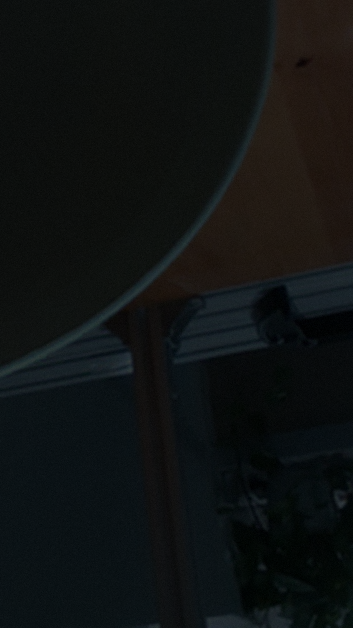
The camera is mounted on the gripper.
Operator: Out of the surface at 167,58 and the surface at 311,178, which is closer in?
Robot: The surface at 167,58
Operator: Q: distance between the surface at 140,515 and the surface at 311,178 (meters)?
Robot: 1.46 metres
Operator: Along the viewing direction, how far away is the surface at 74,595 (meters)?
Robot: 2.02 metres
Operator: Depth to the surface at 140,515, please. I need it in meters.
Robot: 2.06 metres
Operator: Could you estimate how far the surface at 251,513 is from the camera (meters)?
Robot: 2.21 metres
